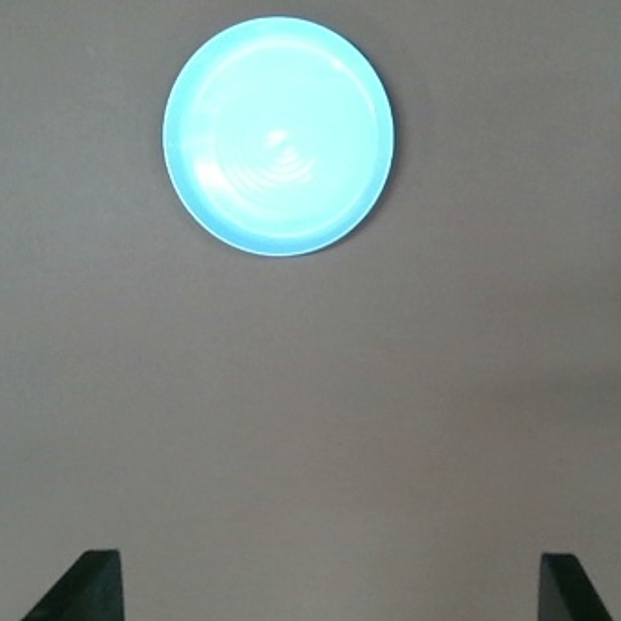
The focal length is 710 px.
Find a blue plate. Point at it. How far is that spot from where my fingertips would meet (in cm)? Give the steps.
Where the fingertips would meet: at (330, 593), depth ≈ 16.4 cm
Blue plate: at (278, 126), depth ≈ 57.2 cm
Ahead = object depth − fingertip depth = 57.2 − 16.4 = 40.8 cm
Right of the fingertips ≈ -6.7 cm
Down from the fingertips ≈ -22.3 cm
Total distance = √(ahead² + right² + down²) = √(40.8² + (-6.7)² + (-22.3)²) = 47.0 cm
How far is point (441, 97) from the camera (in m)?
0.56
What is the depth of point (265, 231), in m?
0.58
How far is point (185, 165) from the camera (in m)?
0.57
